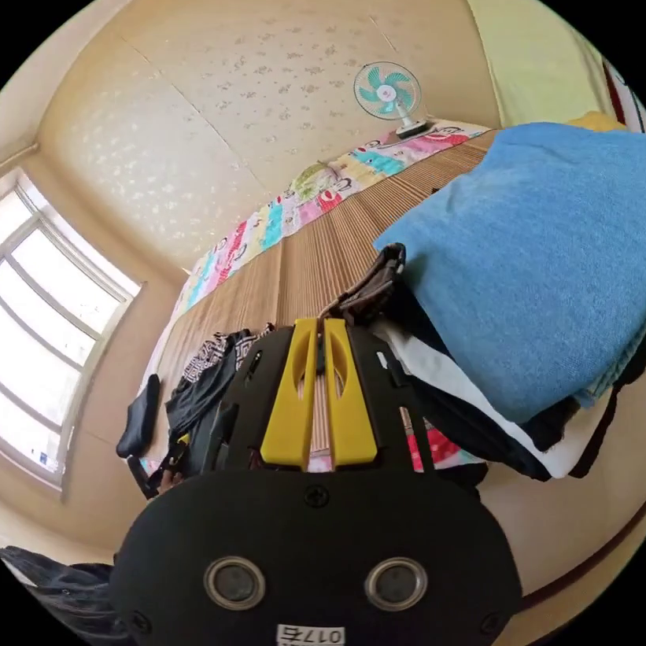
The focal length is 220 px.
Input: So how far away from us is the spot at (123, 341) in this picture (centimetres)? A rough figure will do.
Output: Roughly 139 centimetres.
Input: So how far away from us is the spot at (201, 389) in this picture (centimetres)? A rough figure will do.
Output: I'd say 61 centimetres.
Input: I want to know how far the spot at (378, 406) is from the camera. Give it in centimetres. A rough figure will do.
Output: Around 7 centimetres.
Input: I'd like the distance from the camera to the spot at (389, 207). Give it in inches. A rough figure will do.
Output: Roughly 26 inches.
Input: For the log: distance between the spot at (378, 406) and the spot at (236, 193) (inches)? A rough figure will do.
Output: Roughly 75 inches.
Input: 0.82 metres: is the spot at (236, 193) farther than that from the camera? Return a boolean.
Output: True
